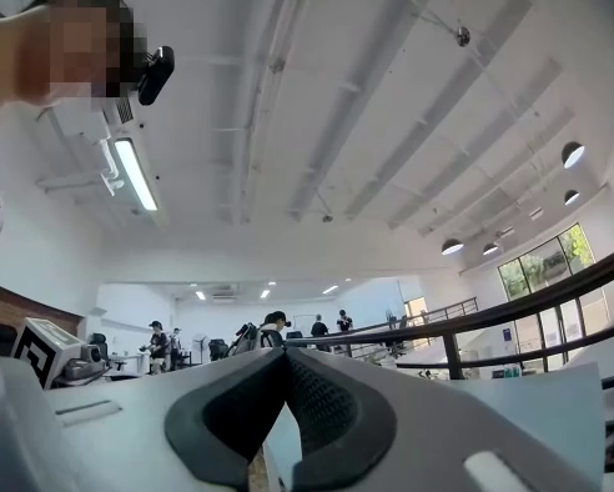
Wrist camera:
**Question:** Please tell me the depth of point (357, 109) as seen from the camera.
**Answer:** 8ft

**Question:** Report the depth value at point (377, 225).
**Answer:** 17ft

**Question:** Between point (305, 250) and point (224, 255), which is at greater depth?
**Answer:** point (305, 250)

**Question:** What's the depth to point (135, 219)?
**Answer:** 9ft

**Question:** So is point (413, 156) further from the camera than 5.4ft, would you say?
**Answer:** yes

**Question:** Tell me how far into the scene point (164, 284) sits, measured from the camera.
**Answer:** 10ft

